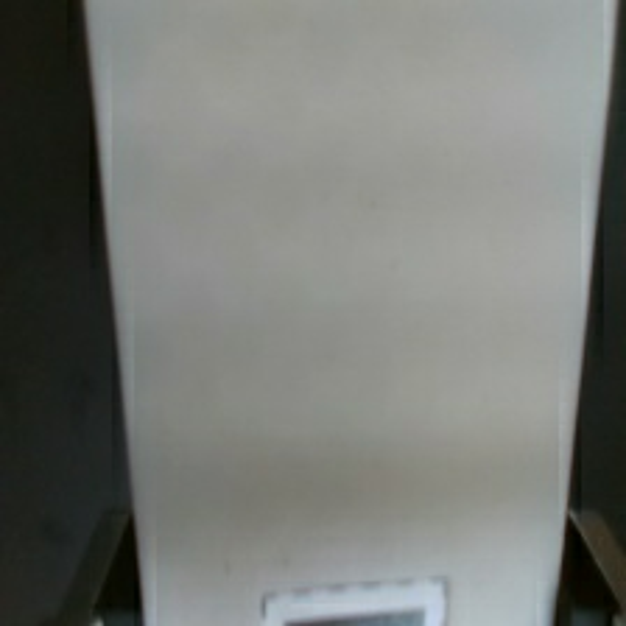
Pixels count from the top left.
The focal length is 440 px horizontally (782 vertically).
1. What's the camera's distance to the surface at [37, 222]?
19.9 cm.
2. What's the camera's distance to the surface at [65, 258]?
20.4 cm.
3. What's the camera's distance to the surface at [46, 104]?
19.3 cm.
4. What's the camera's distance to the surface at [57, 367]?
21.0 cm.
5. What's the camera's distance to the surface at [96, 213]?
20.4 cm.
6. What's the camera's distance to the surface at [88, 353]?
21.2 cm.
